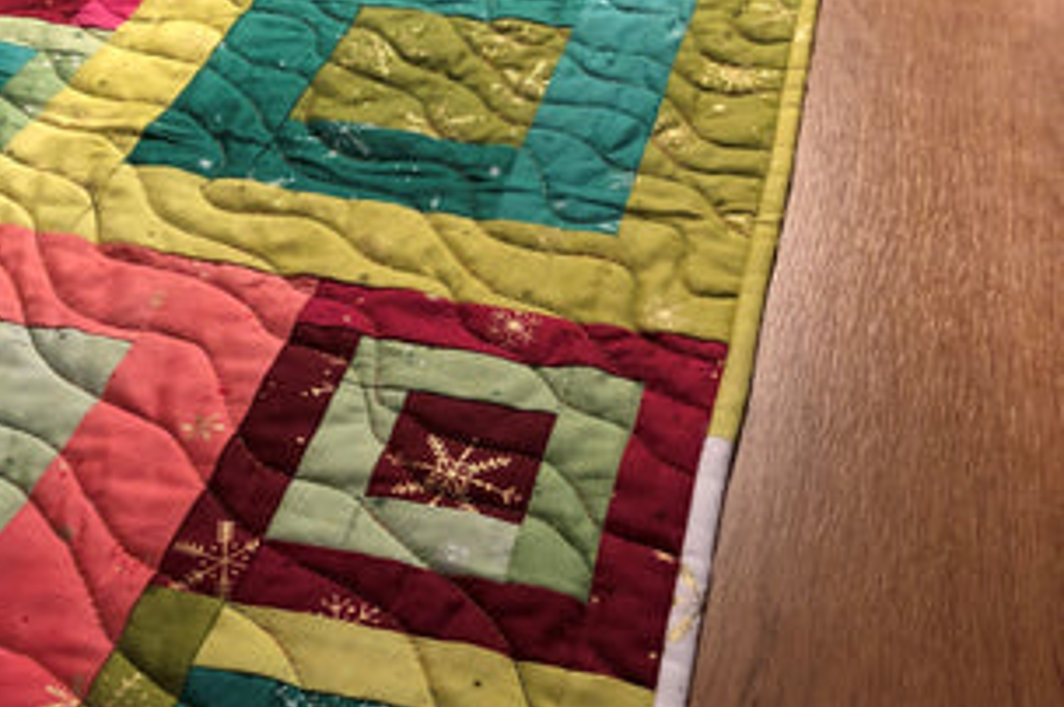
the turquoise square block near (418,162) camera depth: 81cm.
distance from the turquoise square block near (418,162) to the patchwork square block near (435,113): 3cm.
